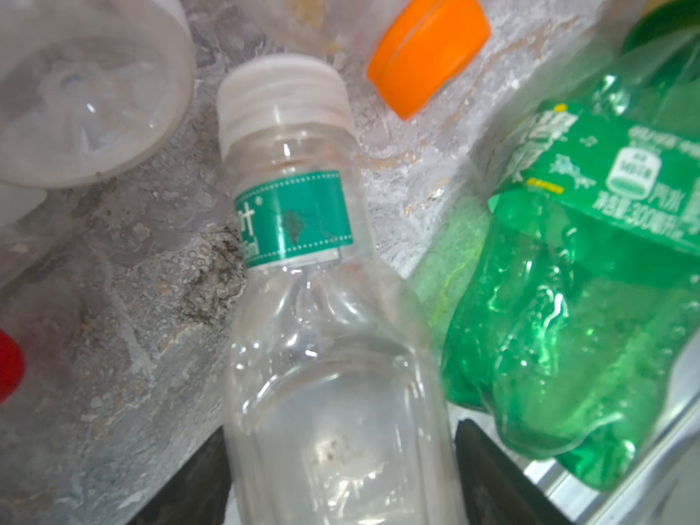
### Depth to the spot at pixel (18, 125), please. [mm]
I'd say 62 millimeters.

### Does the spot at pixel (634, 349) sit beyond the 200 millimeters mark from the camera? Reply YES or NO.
NO.

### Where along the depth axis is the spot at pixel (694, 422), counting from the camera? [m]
Close to 0.144 meters.

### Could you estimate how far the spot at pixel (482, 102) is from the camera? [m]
It's about 0.118 meters away.

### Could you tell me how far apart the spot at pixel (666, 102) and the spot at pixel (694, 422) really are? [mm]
That's roughly 146 millimeters.

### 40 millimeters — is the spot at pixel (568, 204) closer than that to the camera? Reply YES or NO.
NO.

